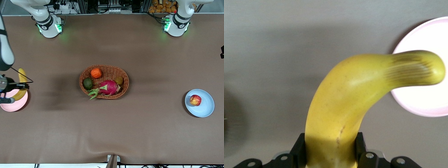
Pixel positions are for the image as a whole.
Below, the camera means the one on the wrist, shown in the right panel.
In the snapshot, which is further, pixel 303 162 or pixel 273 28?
pixel 273 28

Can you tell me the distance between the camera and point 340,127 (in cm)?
12.0

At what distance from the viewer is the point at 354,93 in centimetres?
11.0

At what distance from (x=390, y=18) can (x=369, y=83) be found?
0.25 meters

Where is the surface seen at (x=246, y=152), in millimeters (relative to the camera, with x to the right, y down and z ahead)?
(-237, 181, 472)

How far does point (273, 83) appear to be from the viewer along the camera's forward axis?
39.0cm

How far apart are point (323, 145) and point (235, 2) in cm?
34.5

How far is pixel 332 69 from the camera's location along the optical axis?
0.12m

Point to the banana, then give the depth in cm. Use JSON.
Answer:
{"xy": [350, 96], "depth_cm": 11.1}

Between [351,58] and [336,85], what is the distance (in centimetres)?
2.2

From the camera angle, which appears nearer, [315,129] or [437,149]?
[315,129]

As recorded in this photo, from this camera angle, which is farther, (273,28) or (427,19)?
(273,28)

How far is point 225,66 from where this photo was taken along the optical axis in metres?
0.39

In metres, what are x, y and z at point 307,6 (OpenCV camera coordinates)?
(-0.055, -0.146, 0.325)

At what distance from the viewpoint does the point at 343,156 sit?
0.430ft

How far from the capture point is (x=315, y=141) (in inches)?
5.07

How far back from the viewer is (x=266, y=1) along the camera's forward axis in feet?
1.08

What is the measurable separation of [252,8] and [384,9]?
252 mm
